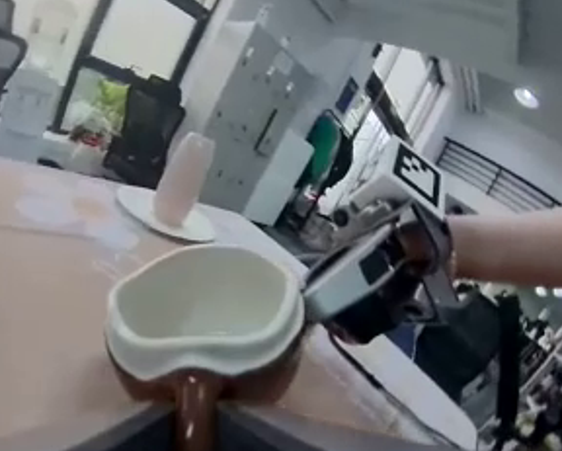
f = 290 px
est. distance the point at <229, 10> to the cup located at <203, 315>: 113.3 in
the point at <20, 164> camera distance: 11.3 in
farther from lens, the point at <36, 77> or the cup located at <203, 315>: the point at <36, 77>
